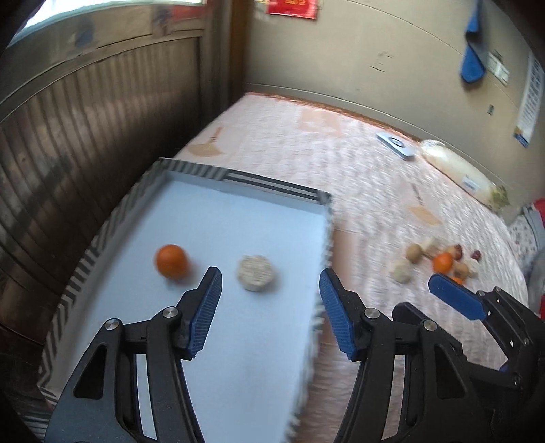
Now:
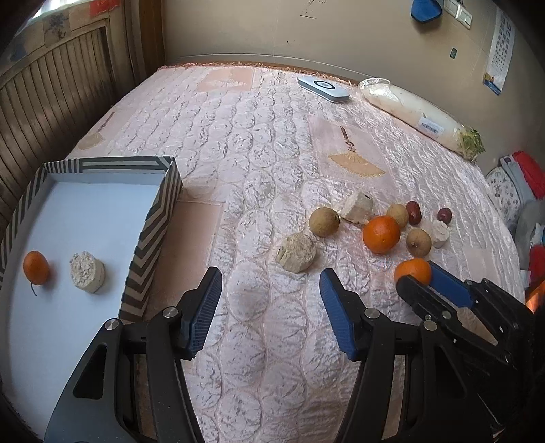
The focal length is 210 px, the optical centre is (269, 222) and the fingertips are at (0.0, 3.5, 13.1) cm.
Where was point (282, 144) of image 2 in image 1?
[380, 194]
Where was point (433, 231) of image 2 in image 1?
[469, 265]
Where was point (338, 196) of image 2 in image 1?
[417, 237]
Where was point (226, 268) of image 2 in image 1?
[363, 276]
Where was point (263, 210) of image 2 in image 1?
[377, 241]
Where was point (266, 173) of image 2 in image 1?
[376, 215]
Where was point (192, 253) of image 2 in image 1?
[341, 265]
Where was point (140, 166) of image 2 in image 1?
[299, 193]
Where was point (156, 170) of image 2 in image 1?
[313, 200]
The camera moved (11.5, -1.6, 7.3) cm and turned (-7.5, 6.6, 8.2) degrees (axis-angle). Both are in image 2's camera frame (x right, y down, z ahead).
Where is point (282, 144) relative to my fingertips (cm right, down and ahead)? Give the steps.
In image 1: (380, 194)
Lens distortion: too large to triangulate
Depth: about 23.2 cm
Right of the camera: about 1.5 cm
Down from the camera: about -9.0 cm
From the fingertips = (right, down, depth) - fingertips = (1.5, -9.0, 23.2) - (0.0, 3.5, 13.1) = (1.5, -12.5, 10.1) cm
Would closing now pinch that exact spot? no
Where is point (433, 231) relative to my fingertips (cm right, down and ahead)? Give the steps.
In image 1: (469, 265)
Lens distortion: too large to triangulate
Depth: about 17.6 cm
Right of the camera: about 17.6 cm
Down from the camera: about 0.9 cm
From the fingertips = (right, down, depth) - fingertips = (17.6, 0.9, 17.6) - (0.0, 3.5, 13.1) = (17.6, -2.6, 4.5) cm
Would closing now pinch that exact spot? no
